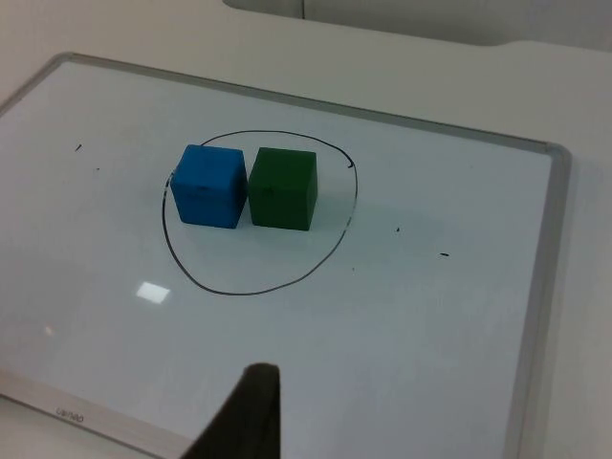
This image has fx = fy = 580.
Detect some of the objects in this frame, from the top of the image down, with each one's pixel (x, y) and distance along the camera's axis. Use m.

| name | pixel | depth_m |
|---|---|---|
| blue cube | [208, 184] | 0.476 |
| green cube | [282, 186] | 0.469 |
| whiteboard | [415, 338] | 0.432 |

